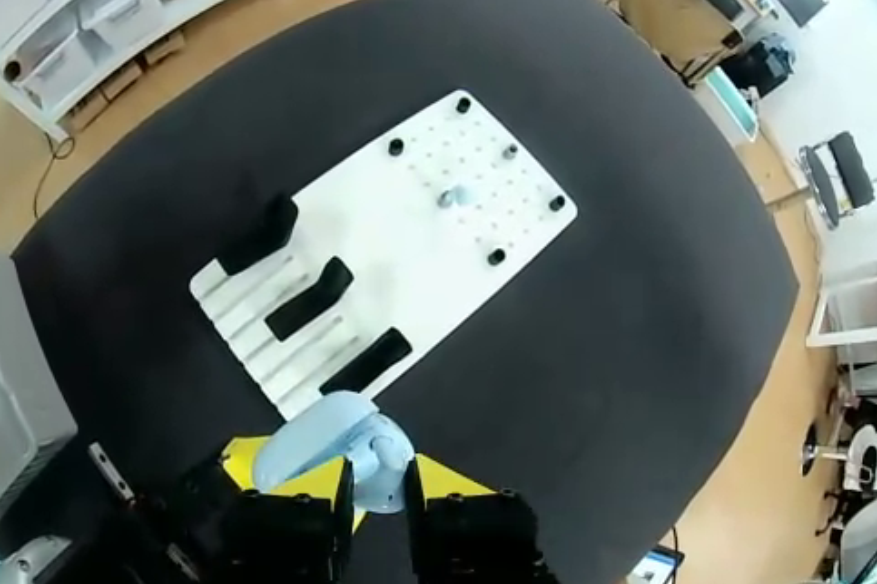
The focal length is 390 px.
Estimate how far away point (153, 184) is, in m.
0.282
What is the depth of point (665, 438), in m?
0.298
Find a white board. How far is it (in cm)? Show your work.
Location: (418, 256)
Edges: (323, 176), (448, 334)
Size in pixels = √((448 − 323)² + (334 − 176)²) = 201 px
True size ≈ 15.8 cm
Depth = focal length × true size / size in pixels = 390 × 15.8 / 201 = 30.7 cm
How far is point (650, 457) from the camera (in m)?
0.295
